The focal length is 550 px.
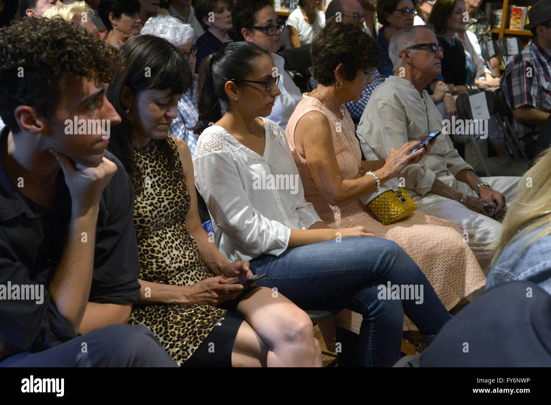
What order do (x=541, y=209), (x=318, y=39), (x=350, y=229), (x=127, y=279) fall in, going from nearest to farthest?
(x=541, y=209) < (x=127, y=279) < (x=350, y=229) < (x=318, y=39)

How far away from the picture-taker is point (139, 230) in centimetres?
160

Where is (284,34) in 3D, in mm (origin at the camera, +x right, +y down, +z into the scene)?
(73, -1419, 4676)

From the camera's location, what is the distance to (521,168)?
325 centimetres

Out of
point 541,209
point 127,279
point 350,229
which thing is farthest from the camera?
point 350,229

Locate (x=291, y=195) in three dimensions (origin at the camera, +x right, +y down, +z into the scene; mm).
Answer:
(61, -26, 2066)

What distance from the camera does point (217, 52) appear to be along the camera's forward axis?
6.64 ft

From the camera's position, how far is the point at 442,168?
2869 millimetres

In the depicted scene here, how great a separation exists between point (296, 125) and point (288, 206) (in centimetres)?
41

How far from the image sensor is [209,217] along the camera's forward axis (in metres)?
2.05

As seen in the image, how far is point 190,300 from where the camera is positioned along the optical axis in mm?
1597

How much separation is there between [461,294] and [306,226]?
0.70m

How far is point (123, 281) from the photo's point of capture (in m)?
1.33

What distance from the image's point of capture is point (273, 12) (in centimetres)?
312

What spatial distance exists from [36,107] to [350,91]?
1.54 meters

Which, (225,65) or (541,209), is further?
(225,65)

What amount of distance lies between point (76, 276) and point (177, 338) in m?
0.41

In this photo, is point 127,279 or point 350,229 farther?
point 350,229

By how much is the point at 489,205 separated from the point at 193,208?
1662 mm

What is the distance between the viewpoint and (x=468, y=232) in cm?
252

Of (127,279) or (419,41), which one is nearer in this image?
(127,279)

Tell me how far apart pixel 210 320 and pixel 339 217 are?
0.93 meters

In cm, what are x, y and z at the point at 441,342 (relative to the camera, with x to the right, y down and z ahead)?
(20, 17, 66)
